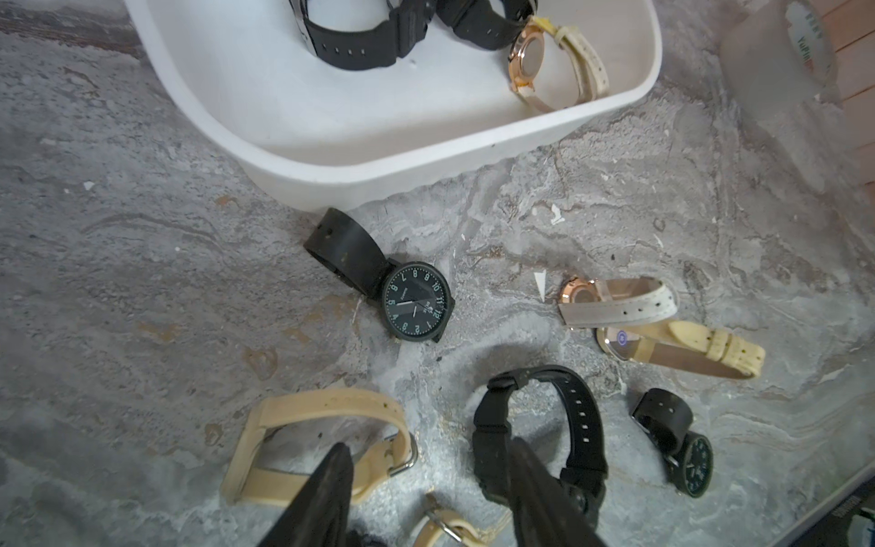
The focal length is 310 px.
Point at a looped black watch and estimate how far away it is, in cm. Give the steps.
Position in the image: (478, 25)
Opposite edges: (446, 25), (525, 25)
Size in pixels = 525 - 446 = 79 px
True size ≈ 4.9 cm
Distance from the camera = focal length * true size / size in pixels = 310 * 4.9 / 79 = 19.2 cm
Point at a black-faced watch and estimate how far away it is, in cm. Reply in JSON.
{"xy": [663, 415], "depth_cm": 19.1}
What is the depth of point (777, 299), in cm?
28.9
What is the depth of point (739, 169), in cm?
29.6
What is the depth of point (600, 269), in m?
0.220
